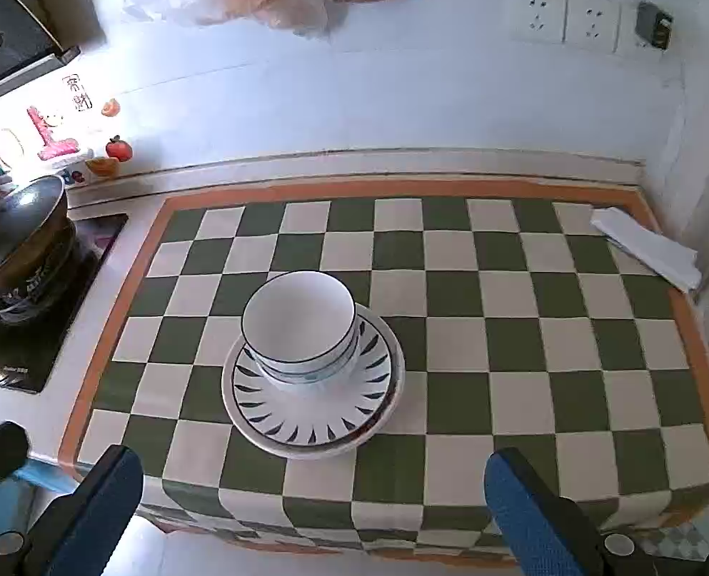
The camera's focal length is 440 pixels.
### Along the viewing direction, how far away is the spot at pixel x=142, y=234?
Roughly 0.764 m.

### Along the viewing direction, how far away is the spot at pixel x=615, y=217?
Roughly 0.643 m.

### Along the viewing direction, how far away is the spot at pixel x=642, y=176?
Roughly 0.701 m.

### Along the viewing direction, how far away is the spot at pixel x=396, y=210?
Roughly 0.716 m.

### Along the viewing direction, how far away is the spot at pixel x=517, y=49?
Roughly 0.577 m.

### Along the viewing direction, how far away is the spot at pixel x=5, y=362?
Roughly 0.596 m.

